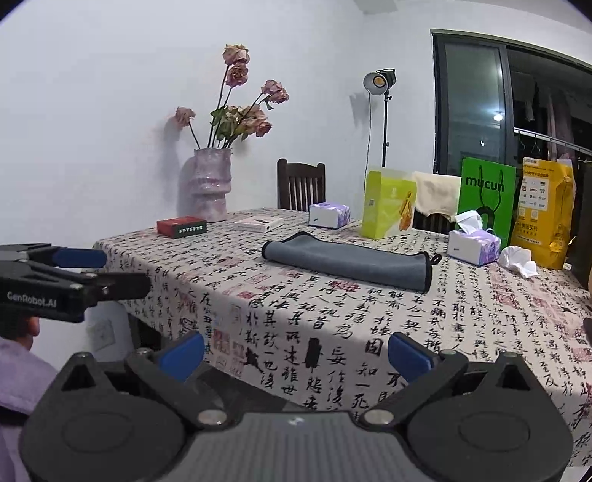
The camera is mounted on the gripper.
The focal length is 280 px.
Which has the lower depth value, the surface at <288, 164> or the surface at <243, 278>?
The surface at <243, 278>.
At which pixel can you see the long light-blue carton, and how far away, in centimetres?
Not in view.
